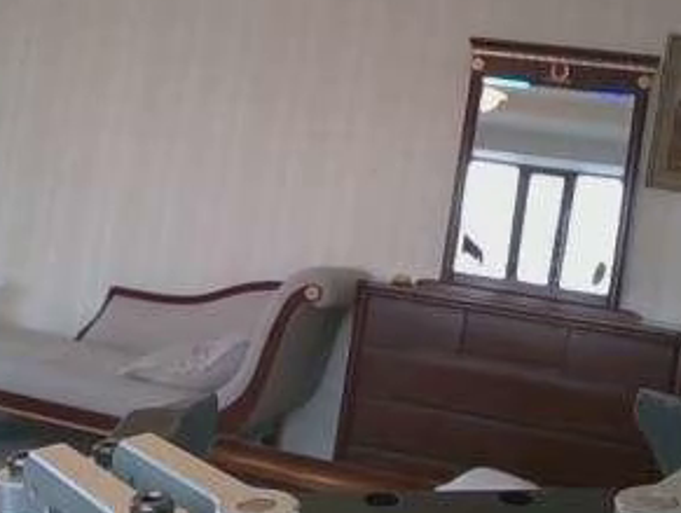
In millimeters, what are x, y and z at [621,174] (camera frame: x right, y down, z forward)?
(1088, -318, 3514)

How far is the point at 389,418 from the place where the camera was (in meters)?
3.280

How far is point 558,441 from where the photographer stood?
313.2cm

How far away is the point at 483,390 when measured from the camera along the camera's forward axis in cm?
319.7

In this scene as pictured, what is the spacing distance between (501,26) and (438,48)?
269 mm

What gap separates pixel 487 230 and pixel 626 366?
2.695 ft

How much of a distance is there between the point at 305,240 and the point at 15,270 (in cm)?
134.7

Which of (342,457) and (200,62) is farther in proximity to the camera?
(200,62)

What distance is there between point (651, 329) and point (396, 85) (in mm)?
1428

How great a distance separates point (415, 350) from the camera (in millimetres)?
3263

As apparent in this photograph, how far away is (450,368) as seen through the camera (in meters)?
3.230

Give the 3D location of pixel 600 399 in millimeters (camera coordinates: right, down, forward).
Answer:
(876, 478, 3101)

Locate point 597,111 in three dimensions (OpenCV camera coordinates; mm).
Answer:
(1005, -567, 3531)

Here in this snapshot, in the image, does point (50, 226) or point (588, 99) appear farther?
point (50, 226)

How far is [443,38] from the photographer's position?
3716 mm

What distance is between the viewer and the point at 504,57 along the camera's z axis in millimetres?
3575

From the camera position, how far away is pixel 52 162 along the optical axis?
413.7cm

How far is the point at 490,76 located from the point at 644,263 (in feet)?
3.115

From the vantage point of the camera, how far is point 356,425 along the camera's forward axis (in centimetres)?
331.2

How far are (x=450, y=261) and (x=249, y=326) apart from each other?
0.849 meters
